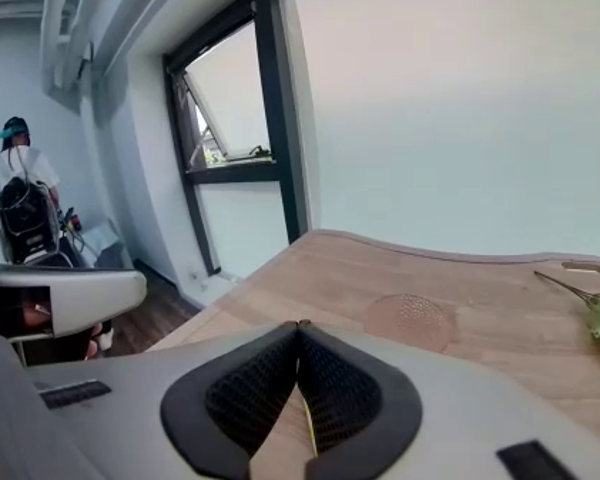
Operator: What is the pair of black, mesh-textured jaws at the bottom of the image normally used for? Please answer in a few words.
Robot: Gripping and holding objects
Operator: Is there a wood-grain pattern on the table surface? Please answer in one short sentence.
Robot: Yes, the table surface has a wood-grain pattern.
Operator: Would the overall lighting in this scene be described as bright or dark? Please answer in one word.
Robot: Bright
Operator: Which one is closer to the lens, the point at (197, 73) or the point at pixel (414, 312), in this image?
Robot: The point at pixel (414, 312)
